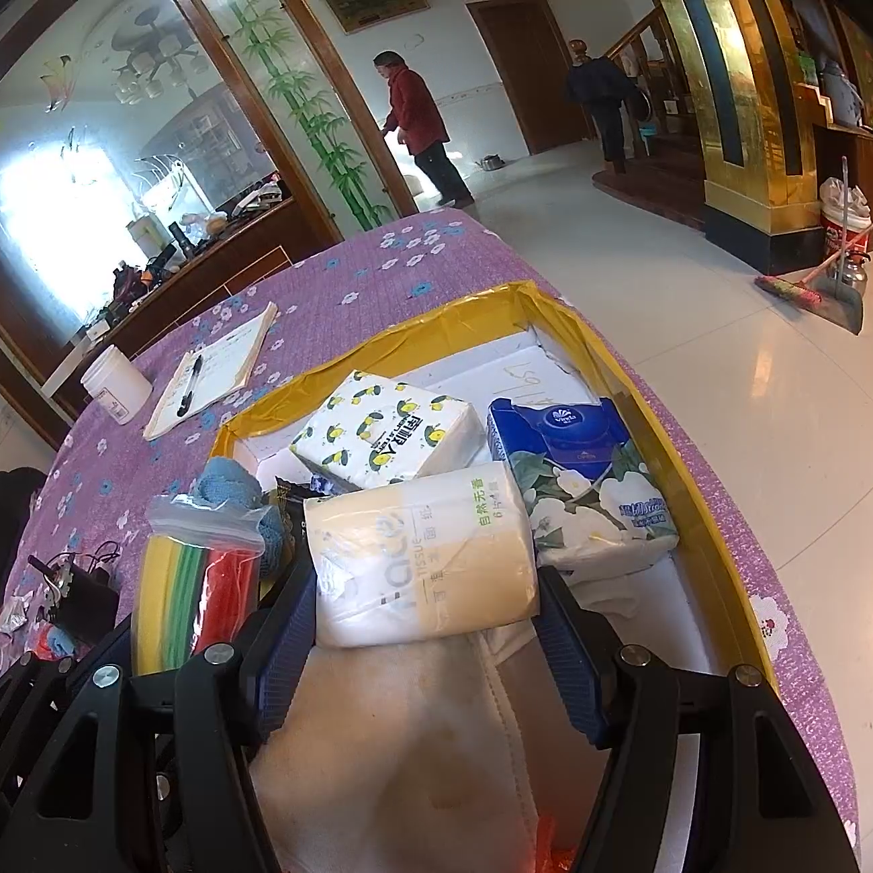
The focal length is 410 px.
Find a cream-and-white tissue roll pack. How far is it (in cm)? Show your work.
Location: (431, 556)
Edges: (318, 579), (530, 537)
Size in the image = √((530 - 318)² + (579 - 537)²) = 216 px
True size ≈ 6.2 cm
Distance from the camera = focal length × true size / size in the image = 410 × 6.2 / 216 = 11.8 cm
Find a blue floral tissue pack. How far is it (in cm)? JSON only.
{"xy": [591, 498], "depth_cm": 12.5}
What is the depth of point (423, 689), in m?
0.124
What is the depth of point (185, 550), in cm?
10.7
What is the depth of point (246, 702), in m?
0.066
